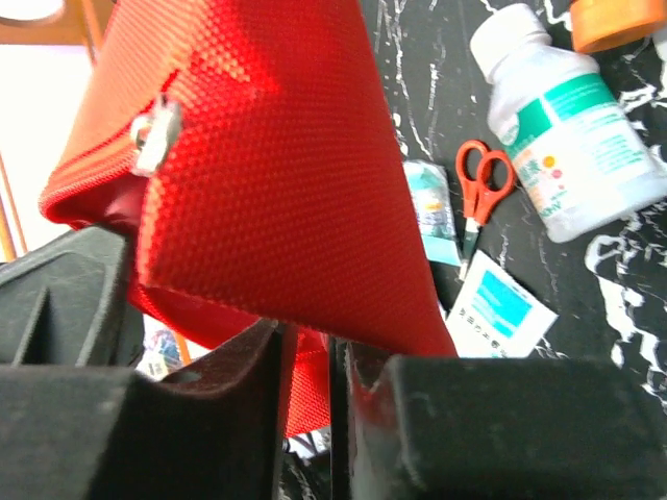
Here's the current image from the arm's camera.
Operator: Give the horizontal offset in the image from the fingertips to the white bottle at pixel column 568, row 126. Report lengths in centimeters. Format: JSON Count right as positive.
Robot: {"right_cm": 9.8}
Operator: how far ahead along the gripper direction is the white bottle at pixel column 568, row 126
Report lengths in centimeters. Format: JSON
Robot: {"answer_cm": 5.1}
